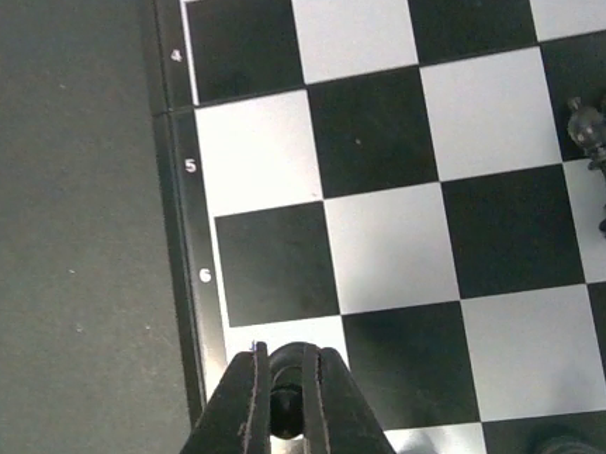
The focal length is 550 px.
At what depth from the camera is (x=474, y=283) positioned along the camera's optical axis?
0.15 meters

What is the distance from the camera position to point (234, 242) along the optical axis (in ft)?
0.51

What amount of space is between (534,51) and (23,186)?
161 millimetres

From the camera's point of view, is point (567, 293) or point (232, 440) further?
point (567, 293)

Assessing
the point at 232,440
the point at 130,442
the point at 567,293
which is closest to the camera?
the point at 232,440

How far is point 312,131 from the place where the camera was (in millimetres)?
153

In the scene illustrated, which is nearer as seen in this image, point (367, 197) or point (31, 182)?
point (367, 197)

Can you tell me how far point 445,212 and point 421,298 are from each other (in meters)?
0.02

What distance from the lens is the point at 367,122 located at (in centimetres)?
15.1

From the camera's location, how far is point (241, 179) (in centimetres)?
15.5

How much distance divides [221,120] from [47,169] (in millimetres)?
65

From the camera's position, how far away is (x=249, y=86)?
155 mm

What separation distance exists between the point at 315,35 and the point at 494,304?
0.09 metres

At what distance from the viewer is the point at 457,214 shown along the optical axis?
0.487ft

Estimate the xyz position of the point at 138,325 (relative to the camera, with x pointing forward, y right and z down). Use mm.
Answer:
(172, -52, 31)

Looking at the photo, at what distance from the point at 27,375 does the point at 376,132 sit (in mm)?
135

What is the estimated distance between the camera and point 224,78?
0.16m

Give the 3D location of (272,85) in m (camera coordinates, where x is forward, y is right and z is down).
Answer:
(0.154, -0.009, -0.040)

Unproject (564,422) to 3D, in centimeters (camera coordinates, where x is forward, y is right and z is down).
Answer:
(14.6, 6.6, 4.9)

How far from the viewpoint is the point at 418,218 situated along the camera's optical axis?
15.0cm

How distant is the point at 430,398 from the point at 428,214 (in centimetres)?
4.8

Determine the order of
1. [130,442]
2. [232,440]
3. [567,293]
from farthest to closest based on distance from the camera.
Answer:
[130,442], [567,293], [232,440]
